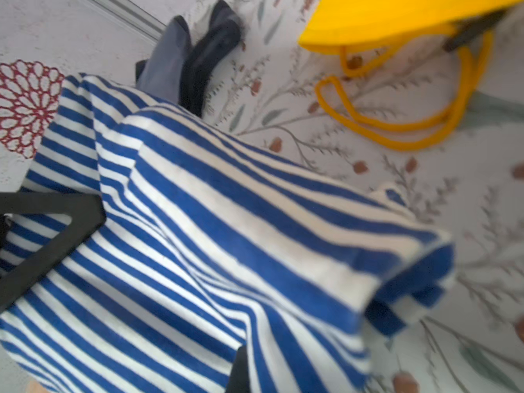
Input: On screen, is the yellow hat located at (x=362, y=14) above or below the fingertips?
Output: Above.
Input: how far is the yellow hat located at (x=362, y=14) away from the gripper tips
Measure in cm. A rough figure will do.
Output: About 18 centimetres.
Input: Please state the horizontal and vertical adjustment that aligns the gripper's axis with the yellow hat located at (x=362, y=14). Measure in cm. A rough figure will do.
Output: Right by 6 centimetres; up by 12 centimetres.
